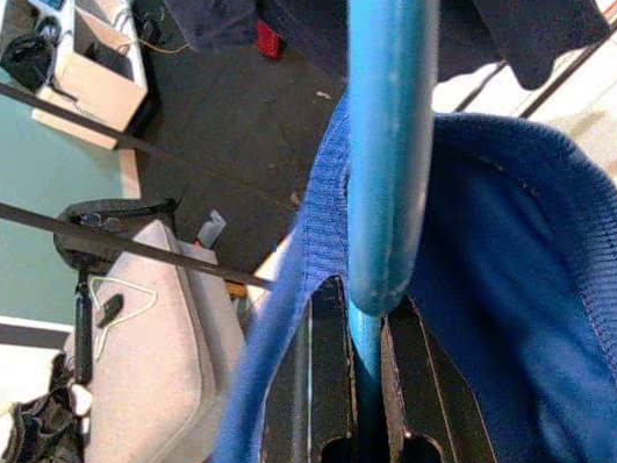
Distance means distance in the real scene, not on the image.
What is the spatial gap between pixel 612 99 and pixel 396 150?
954 millimetres

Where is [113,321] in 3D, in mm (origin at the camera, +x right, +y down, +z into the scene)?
(-471, 217, 1140)

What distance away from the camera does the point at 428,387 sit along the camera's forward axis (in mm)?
70

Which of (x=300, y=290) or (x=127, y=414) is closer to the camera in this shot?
(x=300, y=290)

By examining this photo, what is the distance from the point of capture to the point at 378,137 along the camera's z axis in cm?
6.1

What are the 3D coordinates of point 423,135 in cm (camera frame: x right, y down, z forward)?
(1.5, -1.3, 6.2)

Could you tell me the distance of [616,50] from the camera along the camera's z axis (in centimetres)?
84.2

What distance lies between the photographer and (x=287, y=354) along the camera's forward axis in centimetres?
7.7

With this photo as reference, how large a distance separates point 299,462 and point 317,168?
0.231 ft

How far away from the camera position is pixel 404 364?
0.072 metres

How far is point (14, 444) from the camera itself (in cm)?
102.8

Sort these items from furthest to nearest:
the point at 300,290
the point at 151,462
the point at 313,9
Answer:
the point at 151,462, the point at 313,9, the point at 300,290

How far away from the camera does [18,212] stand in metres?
0.554

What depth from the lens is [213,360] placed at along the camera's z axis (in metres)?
0.974

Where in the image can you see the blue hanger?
(389, 129)

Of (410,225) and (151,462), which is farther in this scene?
(151,462)

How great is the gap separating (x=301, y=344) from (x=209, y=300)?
107.3 cm
